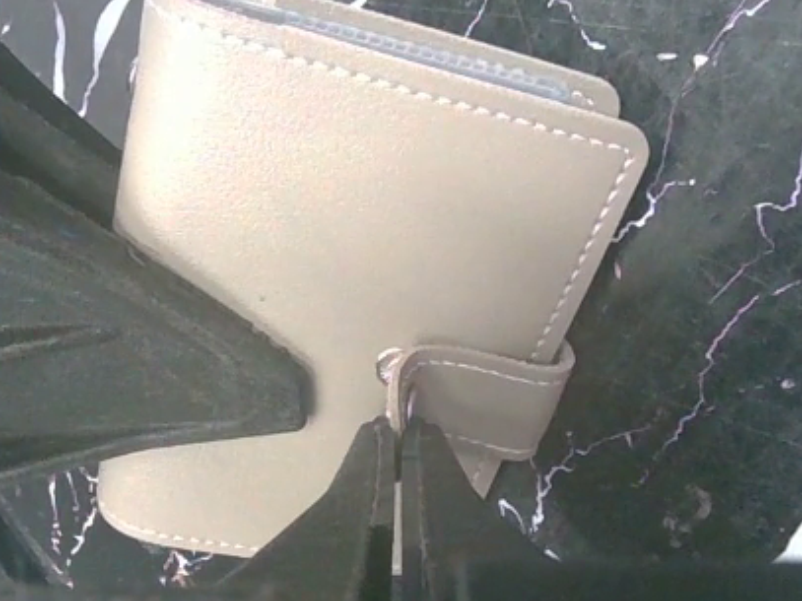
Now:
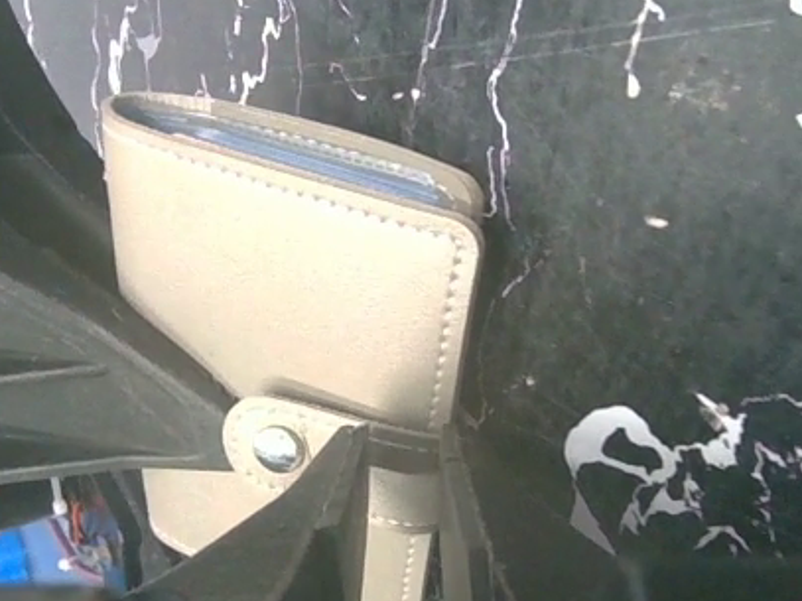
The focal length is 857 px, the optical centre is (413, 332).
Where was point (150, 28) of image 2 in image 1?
out of view
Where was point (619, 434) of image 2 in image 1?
out of view
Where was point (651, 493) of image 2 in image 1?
out of view
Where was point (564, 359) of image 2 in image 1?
out of view
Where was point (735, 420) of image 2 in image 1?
out of view
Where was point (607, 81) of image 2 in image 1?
out of view
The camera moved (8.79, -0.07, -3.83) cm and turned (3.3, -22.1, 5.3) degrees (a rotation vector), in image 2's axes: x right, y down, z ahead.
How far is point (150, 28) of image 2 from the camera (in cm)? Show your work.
Match in image 1: out of view, so can't triangulate
Estimated depth ≈ 24.0 cm
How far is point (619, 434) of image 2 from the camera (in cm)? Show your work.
Match in image 1: out of view, so can't triangulate
Estimated depth ≈ 12.7 cm
